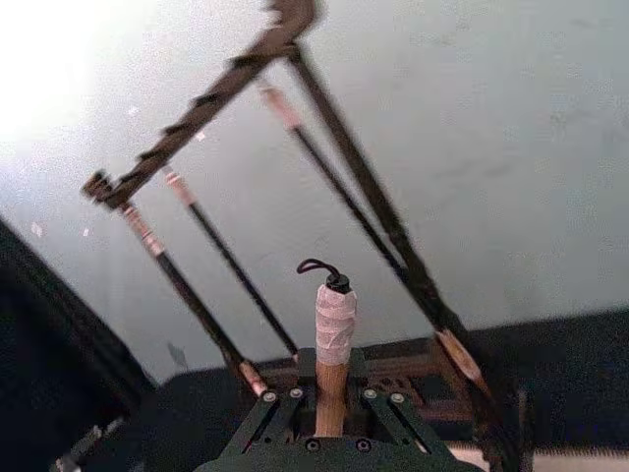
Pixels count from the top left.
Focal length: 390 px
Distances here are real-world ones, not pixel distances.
Prompt: Please compute the straight-line distance between the spot at (522, 77) and the spot at (296, 178).
Response: 24.6 centimetres.

Prompt: does the spot at (250, 389) sit closer to the lens than the spot at (522, 77) does
(Y/N)
Response: N.

Prompt: Between the spot at (250, 389) and the spot at (319, 367), what's the distance?
Response: 28.7 centimetres.

Prompt: How far apart, point to point, are the spot at (46, 352) and the spot at (595, 47)?
Response: 111.0 centimetres.

Prompt: Looking at this photo, what's the depth of the spot at (296, 178)?
Response: 45.5 centimetres.

Prompt: distance camera the spot at (595, 47)
Response: 27.2 centimetres.

Prompt: What distance separates the spot at (55, 442) from the camera?
Response: 85.2 centimetres.

Prompt: between the spot at (46, 352) and the spot at (319, 367) which is further from camera
Response: The spot at (46, 352).

